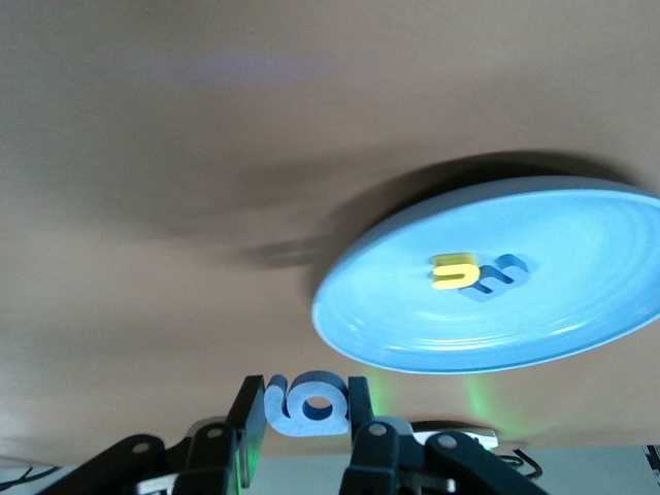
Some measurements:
Operator: Planning a pinch grasp on the yellow letter: how wide is it?
[a] 1.2 cm
[b] 2.4 cm
Robot: b
Operator: Tell me the distance between the yellow letter at (455,270) and the blue plate at (583,236).
[a] 6.5 cm
[b] 3.4 cm
Robot: a
